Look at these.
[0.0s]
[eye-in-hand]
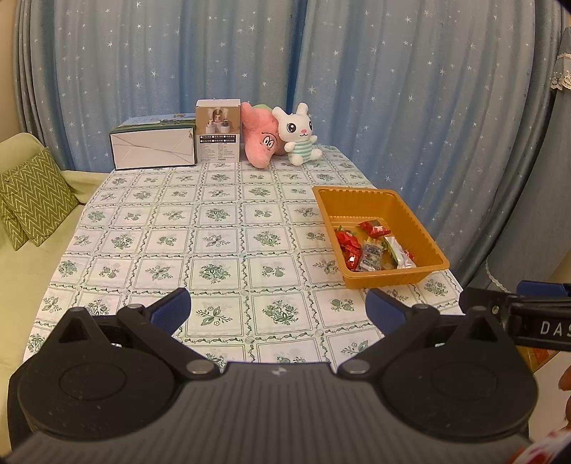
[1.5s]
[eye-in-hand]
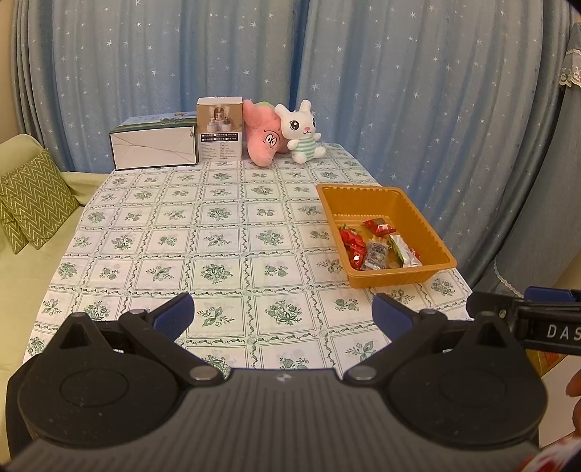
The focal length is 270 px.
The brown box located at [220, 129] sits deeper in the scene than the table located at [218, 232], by 204 mm.
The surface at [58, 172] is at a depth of 1006 mm.
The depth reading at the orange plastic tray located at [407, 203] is 553 mm.
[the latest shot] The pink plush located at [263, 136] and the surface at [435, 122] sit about 720 mm from each other.
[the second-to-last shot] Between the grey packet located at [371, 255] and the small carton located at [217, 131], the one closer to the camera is the grey packet.
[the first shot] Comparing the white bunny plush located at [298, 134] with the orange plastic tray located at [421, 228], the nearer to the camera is the orange plastic tray.
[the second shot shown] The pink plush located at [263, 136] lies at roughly 766 mm from the camera.
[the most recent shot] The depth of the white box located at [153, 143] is 690 mm.
